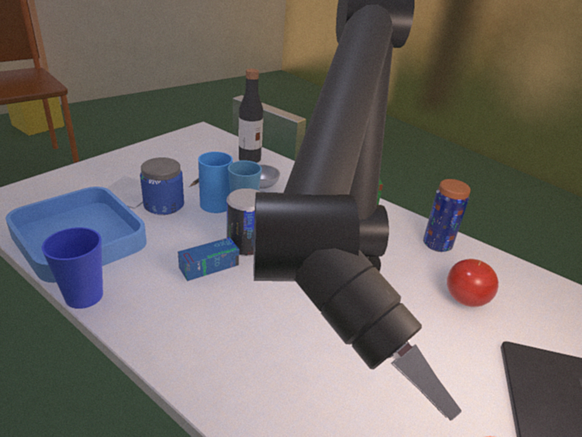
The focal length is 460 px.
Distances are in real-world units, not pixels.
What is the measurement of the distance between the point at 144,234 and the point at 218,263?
0.16m

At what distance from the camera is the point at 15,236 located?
825 millimetres

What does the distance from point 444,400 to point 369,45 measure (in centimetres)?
44.5

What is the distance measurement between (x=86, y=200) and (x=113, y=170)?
165 mm

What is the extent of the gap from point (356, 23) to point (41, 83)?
2.10m

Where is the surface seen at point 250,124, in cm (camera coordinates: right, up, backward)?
(-9.9, 23.0, -114.3)

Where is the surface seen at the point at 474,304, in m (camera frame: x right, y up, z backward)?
(0.308, -0.143, -0.778)

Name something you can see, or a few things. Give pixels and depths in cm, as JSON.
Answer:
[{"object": "can", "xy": [241, 219], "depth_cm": 83.0}, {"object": "jar", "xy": [446, 215], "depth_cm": 88.6}, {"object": "box", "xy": [208, 258], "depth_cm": 80.8}, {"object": "bottle", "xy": [250, 120], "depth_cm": 113.7}]

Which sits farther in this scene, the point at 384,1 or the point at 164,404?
the point at 384,1

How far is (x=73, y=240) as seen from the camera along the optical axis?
2.427 feet

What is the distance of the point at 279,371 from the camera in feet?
2.19

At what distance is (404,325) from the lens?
0.41 meters

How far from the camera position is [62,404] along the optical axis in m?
1.35

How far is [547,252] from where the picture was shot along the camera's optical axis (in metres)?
2.18

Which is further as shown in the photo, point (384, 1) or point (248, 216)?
point (248, 216)

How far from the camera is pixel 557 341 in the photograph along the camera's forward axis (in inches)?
29.72

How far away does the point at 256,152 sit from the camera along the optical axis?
1191 mm

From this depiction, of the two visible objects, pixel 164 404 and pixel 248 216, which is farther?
pixel 248 216
